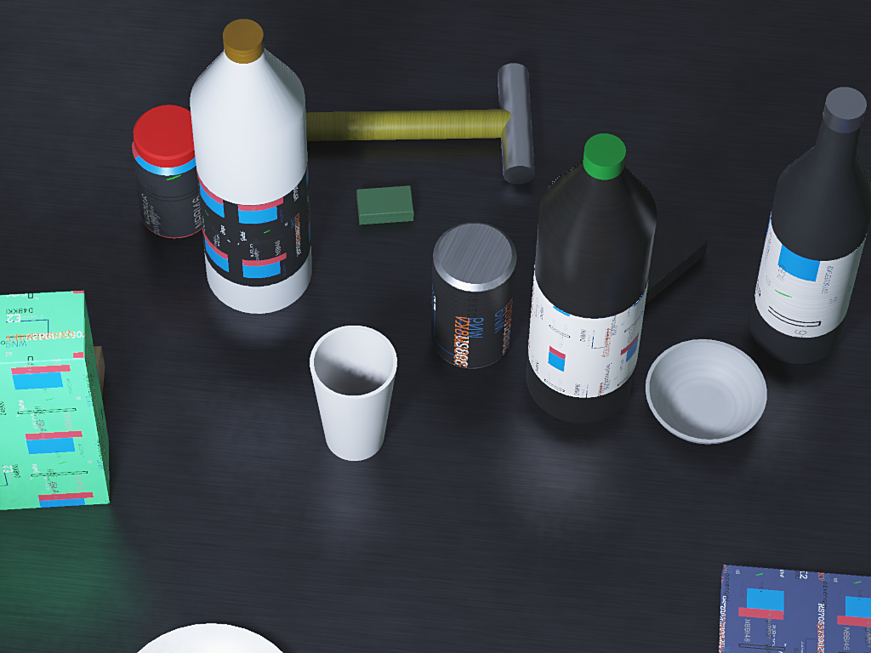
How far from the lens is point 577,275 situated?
2.064 meters

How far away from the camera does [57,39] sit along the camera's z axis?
244.5 centimetres

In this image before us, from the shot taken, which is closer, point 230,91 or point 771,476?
point 230,91

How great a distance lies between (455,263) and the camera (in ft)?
7.134

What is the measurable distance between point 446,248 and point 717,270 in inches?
10.51

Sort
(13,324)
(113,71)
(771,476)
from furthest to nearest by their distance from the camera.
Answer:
1. (113,71)
2. (771,476)
3. (13,324)

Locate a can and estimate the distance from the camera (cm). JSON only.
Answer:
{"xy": [473, 294], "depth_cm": 216.9}

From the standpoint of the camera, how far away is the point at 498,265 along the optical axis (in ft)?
7.131

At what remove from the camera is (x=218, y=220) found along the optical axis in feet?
7.200

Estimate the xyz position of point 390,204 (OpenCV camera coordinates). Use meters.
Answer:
(-0.038, -0.103, 2.336)

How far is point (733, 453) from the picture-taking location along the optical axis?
87.62 inches

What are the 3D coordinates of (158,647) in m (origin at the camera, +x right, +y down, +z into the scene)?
(-0.210, 0.244, 2.104)

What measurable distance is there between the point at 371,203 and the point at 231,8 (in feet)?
0.838

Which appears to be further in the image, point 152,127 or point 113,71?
point 113,71

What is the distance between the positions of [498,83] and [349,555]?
0.472 metres

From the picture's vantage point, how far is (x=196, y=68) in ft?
7.971

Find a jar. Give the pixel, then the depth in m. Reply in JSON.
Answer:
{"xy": [167, 172], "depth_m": 2.248}

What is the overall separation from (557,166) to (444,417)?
0.270 meters

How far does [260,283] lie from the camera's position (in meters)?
2.254
